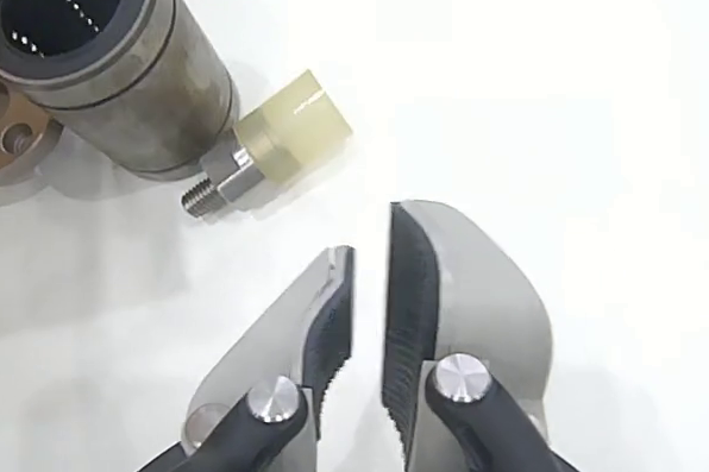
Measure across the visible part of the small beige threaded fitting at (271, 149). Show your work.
Real size ≈ 6.2 cm
Edges: (187, 212), (333, 104)
Apparent size = √((333 − 187)² + (212 − 104)²) = 182 px
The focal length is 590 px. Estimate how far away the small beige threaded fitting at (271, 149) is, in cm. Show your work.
Distance from the camera = focal length × real size / apparent size = 590 × 6.2 / 182 = 20.1 cm
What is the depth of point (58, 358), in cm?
20.3
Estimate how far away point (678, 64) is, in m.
0.202
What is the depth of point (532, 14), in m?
0.212
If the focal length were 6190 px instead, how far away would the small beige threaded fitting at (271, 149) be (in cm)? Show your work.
Distance from the camera = focal length × real size / apparent size = 6190 × 6.2 / 182 = 210.9 cm
